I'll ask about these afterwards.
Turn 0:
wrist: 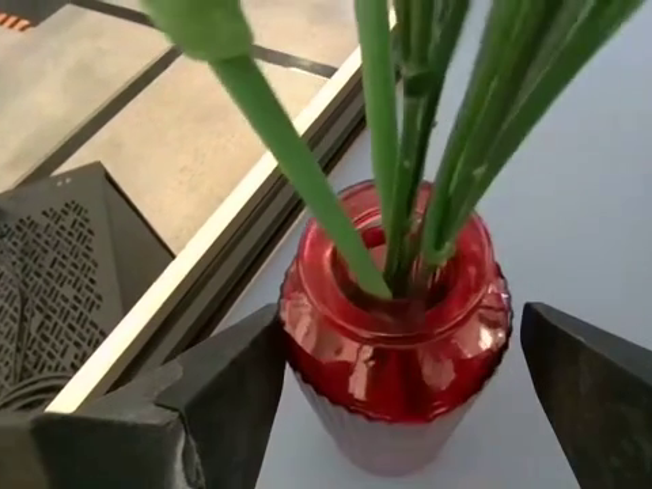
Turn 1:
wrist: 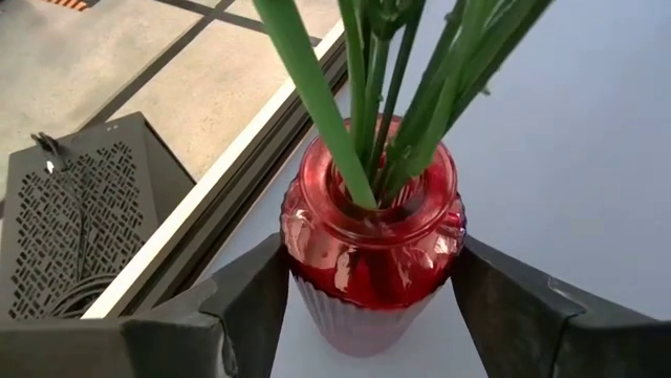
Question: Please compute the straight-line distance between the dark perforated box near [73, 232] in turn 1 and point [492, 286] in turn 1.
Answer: About 661 millimetres

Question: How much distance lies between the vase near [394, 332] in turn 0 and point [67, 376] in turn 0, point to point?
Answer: About 515 millimetres

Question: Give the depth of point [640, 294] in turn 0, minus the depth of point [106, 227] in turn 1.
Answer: -346 millimetres

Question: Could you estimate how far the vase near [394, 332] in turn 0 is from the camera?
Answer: About 80 millimetres

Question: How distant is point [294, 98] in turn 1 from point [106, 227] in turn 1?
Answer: About 470 millimetres

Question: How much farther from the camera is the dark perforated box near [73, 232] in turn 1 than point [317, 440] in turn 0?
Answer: 359 millimetres

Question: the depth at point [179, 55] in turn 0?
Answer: About 1827 millimetres

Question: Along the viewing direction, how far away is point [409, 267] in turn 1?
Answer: About 83 millimetres

